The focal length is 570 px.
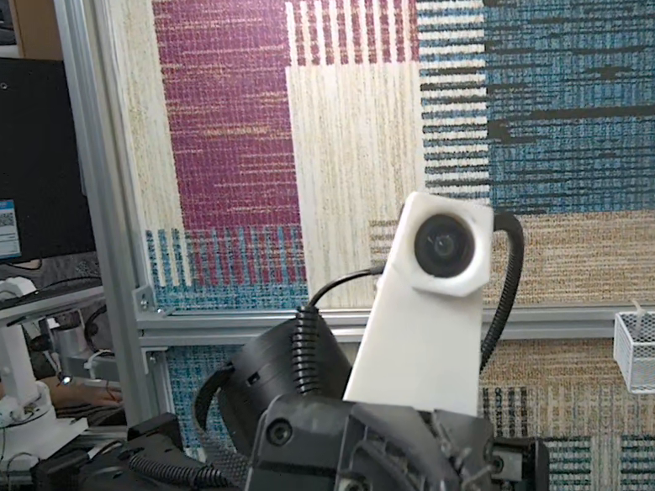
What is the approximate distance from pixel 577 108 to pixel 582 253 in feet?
0.476

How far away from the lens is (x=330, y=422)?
19.1 centimetres

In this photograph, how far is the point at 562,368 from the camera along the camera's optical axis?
23.81 inches

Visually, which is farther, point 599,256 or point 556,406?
point 556,406

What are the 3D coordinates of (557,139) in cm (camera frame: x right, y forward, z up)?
(24.1, 55.5, 10.4)

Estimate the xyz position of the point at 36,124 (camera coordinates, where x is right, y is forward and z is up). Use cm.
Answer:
(-32.4, 79.7, 13.4)

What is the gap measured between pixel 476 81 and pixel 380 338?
431 millimetres

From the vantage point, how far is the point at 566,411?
2.013ft

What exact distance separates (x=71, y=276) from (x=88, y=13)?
0.380 m

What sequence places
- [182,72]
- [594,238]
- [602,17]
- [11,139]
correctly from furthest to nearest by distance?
[11,139], [182,72], [594,238], [602,17]

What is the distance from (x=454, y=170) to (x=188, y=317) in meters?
0.332

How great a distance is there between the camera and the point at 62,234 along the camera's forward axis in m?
0.841

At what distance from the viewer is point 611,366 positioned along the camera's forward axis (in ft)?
1.930

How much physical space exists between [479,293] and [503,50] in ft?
1.396

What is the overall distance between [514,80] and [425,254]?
1.377 feet

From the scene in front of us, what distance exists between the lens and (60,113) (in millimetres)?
806

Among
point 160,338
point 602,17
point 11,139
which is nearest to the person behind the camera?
point 602,17

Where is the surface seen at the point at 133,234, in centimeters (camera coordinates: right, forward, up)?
(-19.8, 70.9, 1.1)

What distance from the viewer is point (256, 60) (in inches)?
24.90

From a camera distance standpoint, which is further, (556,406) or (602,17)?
(556,406)

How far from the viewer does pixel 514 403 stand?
2.069 feet

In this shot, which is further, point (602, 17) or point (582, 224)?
point (582, 224)

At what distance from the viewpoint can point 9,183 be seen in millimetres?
799
